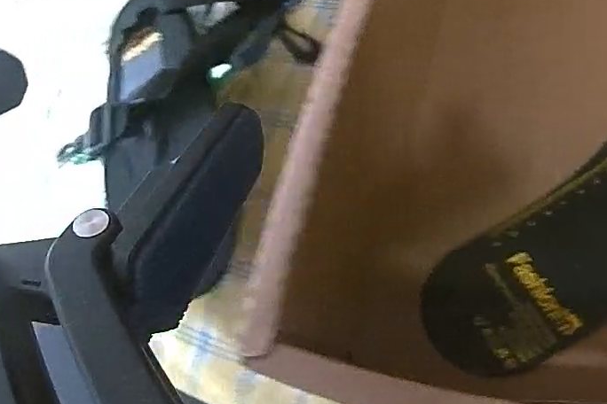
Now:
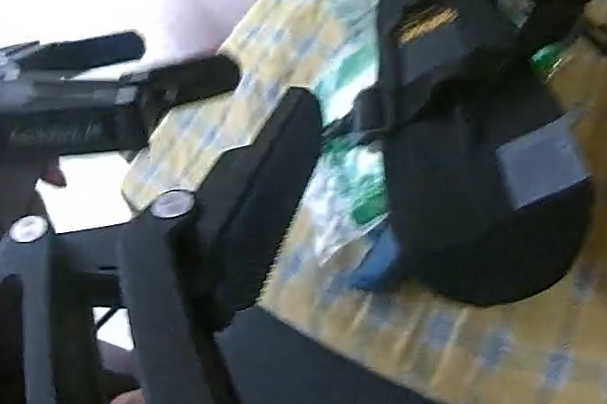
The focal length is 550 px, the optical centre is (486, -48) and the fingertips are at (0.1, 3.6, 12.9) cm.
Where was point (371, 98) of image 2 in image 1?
[95, 117]
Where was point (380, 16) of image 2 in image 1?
[112, 36]
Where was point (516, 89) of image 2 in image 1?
[184, 107]
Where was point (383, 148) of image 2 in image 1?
[104, 163]
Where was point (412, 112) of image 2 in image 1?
[120, 130]
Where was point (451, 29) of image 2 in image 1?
[156, 49]
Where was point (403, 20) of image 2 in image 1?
[125, 41]
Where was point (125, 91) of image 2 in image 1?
out of view
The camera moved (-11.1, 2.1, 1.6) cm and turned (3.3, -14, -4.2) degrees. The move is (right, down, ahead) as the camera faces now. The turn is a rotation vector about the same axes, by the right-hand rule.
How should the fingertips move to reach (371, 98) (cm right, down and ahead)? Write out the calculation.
Match in image 1: (95, 117)
Lens distortion: too large to triangulate
Depth: about 28.1 cm
Right of the camera: about -6.1 cm
Down from the camera: about 7.8 cm
Offset = (right, down, depth) - fingertips = (-6.1, 7.8, 28.1) - (0.1, 3.6, 12.9) = (-6.2, 4.2, 15.2) cm
Between the fingers? no
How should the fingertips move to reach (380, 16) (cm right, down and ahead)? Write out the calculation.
Match in image 1: (112, 36)
Lens distortion: too large to triangulate
Depth: about 33.7 cm
Right of the camera = (x - centre x) * depth / focal length = (380 - 486) * 33.7 / 550 = -6.5 cm
Down from the camera = (y - centre y) * depth / focal length = (16 - (-48)) * 33.7 / 550 = 3.9 cm
Offset = (right, down, depth) - fingertips = (-6.5, 3.9, 33.7) - (0.1, 3.6, 12.9) = (-6.6, 0.3, 20.8) cm
Between the fingers? no
